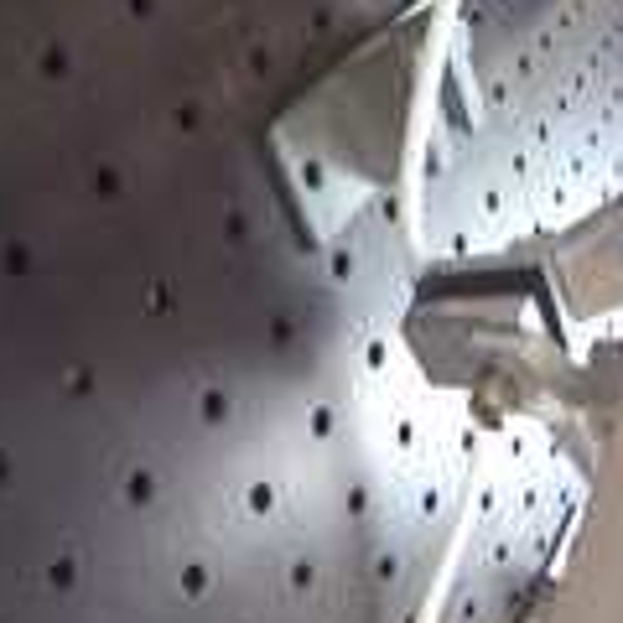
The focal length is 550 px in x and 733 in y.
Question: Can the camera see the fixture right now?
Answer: Yes.

